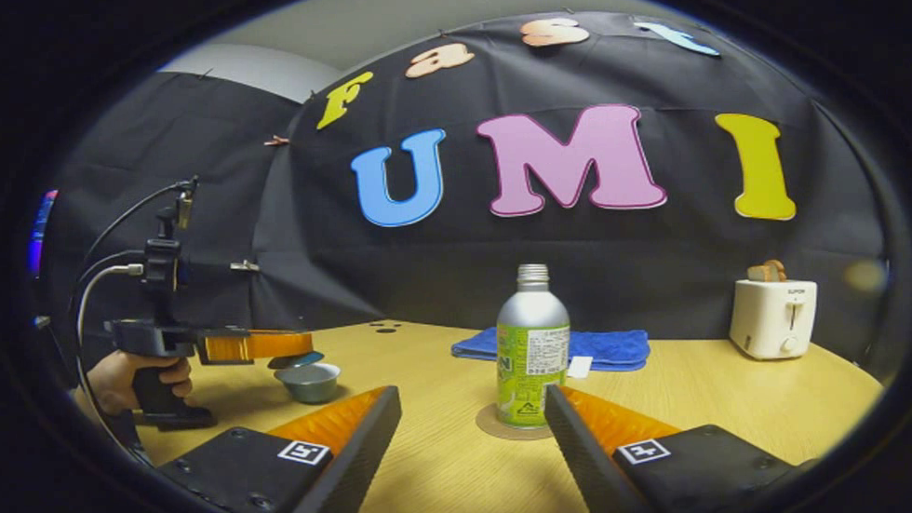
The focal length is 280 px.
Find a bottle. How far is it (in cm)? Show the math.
Location: (534, 319)
Edges: (497, 346), (568, 345)
Size in pixels = sqrt((568 - 497)^2 + (346 - 345)^2) = 71 px
Real size ≈ 6.1 cm
Distance from the camera = focal length * real size / size in pixels = 280 * 6.1 / 71 = 24.1 cm
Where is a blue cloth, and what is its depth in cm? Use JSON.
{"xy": [617, 350], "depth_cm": 43.1}
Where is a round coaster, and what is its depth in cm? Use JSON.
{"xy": [502, 431], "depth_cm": 24.5}
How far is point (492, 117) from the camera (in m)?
0.53
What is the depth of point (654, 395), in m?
0.28
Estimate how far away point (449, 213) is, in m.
0.64
